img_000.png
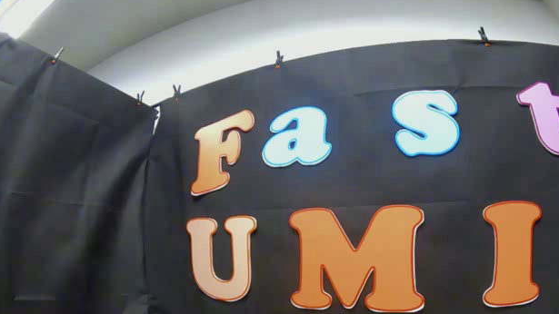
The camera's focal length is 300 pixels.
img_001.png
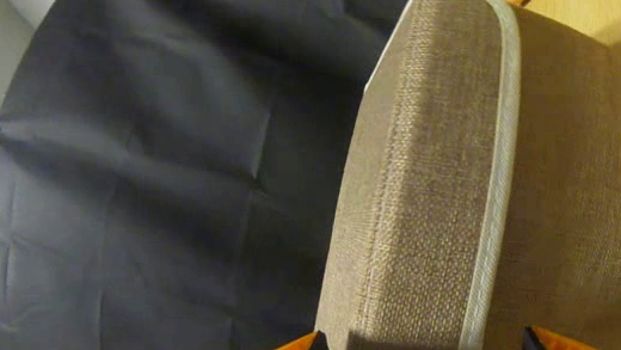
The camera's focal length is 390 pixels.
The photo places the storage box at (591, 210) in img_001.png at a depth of 15.2 centimetres.
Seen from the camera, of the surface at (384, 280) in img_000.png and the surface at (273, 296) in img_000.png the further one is the surface at (273, 296) in img_000.png.
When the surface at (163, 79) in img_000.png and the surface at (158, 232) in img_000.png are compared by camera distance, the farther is the surface at (163, 79) in img_000.png.
